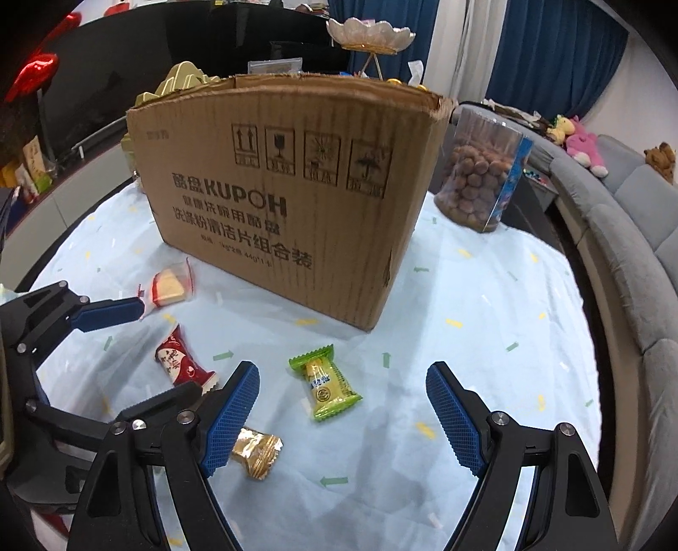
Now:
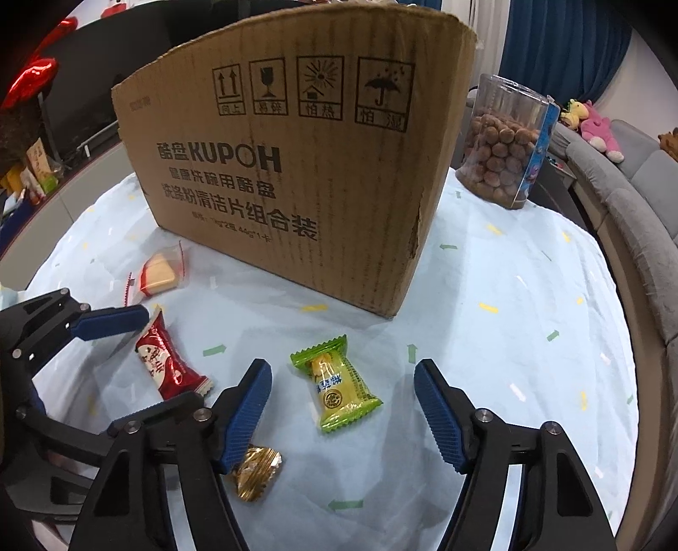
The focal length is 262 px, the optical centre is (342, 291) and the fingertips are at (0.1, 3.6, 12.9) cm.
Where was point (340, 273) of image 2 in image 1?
[328, 296]
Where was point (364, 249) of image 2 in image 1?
[348, 279]
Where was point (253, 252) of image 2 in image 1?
[255, 274]
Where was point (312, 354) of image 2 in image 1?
[306, 359]
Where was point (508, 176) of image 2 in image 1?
[481, 203]
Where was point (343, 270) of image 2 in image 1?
[331, 294]
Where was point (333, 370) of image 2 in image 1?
[323, 372]
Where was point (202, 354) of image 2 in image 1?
[212, 358]
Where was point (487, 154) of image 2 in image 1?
[462, 183]
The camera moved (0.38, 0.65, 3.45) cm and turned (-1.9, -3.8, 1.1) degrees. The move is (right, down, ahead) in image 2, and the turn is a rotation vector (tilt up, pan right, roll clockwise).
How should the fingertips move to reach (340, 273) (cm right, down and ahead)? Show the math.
Same point in image 1: (328, 296)
Lens distortion: small
Corrected for the turn = (328, 296) rotated by (1.9, 3.8, -1.1) degrees = (345, 287)
Parallax in y = 287 - 273 = 14 px
Pixels from centre = 287 - 291 = -4 px
Depth = (focal length × move down - pixels from centre × move ahead) / parallax = (262 × 0.65 - (-4) × 3.45) / 14 = (170.3 - (-13.8)) / 14 = 184.1 / 14 = 13.2 cm
Right of the camera = (x - centre x) × depth / focal length = (340 - 342) × 13.2 / 262 = -0.1 cm
Down from the camera = (y - centre y) × depth / focal length = (273 - 291) × 13.2 / 262 = -0.9 cm
From the fingertips = (right, down, depth) - fingertips = (-0.1, -0.9, 13.2) - (0.1, 3.6, 12.9) = (-0.2, -4.5, 0.3) cm
Is that point where the fingertips would close? no
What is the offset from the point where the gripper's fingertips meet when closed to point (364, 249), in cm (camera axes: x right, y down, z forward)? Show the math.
Same point in image 1: (348, 279)
Lens distortion: small
Corrected for the turn = (348, 279) rotated by (1.9, 3.8, -1.1) degrees = (365, 270)
Parallax in y = 270 - 249 = 21 px
Pixels from centre = 270 - 291 = -21 px
Depth = (focal length × move down - pixels from centre × move ahead) / parallax = (262 × 0.65 - (-21) × 3.45) / 21 = (170.3 - (-72.45)) / 21 = 242.75 / 21 = 11.6 cm
Right of the camera = (x - centre x) × depth / focal length = (364 - 342) × 11.6 / 262 = 1.0 cm
Down from the camera = (y - centre y) × depth / focal length = (249 - 291) × 11.6 / 262 = -1.9 cm
From the fingertips = (right, down, depth) - fingertips = (1.0, -1.9, 11.6) - (0.1, 3.6, 12.9) = (0.9, -5.5, -1.3) cm
Is that point where the fingertips would close? no
